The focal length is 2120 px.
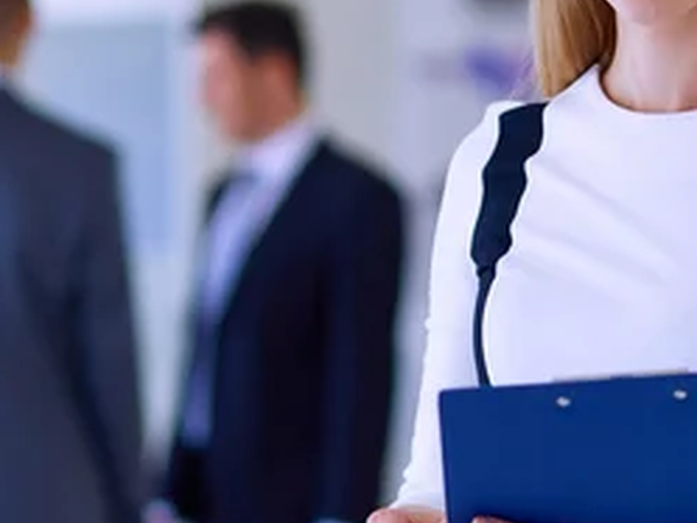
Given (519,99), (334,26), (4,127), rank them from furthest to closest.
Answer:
(334,26), (4,127), (519,99)

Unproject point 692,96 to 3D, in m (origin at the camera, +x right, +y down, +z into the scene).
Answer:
(0.26, -0.13, 1.63)

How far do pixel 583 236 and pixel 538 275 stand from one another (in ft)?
0.15

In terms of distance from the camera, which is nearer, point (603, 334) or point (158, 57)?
point (603, 334)

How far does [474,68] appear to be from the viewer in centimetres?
682

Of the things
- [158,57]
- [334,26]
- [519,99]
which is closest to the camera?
[519,99]

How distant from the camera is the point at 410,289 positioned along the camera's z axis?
6.86 meters

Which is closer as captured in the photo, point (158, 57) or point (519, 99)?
point (519, 99)

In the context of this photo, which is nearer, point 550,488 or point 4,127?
point 550,488

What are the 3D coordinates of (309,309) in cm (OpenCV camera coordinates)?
(-7, 9, 404)

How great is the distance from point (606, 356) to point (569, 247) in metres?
0.09

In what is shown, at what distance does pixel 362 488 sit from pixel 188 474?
0.39 m

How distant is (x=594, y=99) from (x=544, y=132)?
5cm

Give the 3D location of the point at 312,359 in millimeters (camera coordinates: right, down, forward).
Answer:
(-70, 188, 4074)

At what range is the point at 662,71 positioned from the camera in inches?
64.7

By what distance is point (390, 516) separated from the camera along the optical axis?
1560 mm

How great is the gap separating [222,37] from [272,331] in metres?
0.70

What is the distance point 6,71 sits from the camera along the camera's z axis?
379 cm

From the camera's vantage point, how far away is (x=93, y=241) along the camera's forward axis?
12.3ft

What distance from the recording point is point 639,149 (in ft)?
5.27

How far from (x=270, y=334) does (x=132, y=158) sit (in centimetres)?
917

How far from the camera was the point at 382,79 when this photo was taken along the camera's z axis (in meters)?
7.13

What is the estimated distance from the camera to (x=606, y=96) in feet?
5.55
